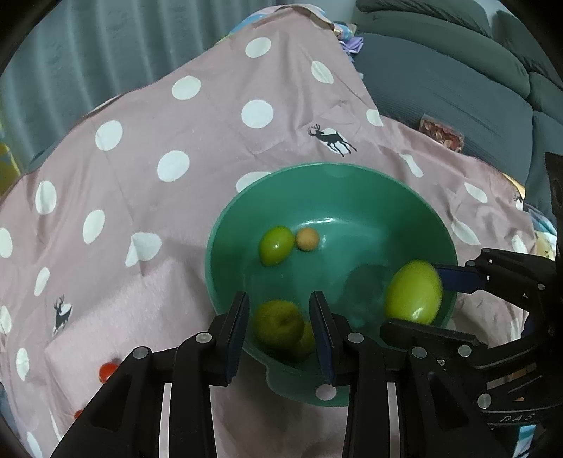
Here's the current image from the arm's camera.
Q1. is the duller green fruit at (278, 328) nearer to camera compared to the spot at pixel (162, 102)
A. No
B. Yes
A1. B. Yes

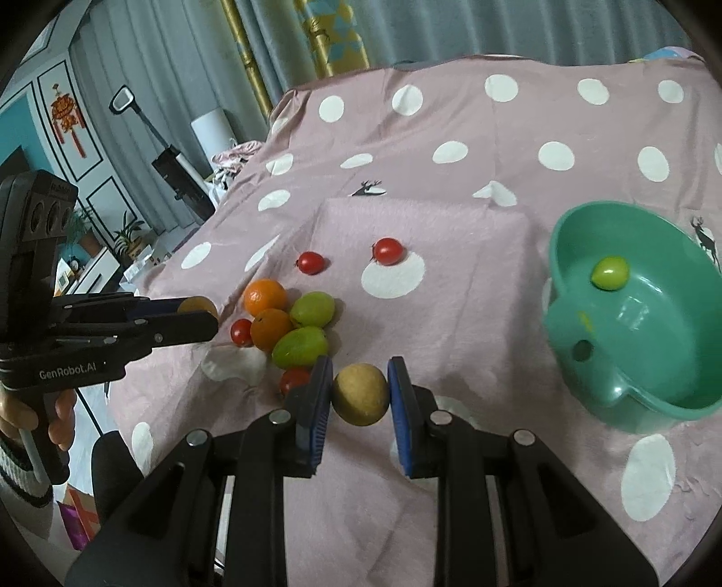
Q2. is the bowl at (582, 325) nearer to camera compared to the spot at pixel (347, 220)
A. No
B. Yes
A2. B. Yes

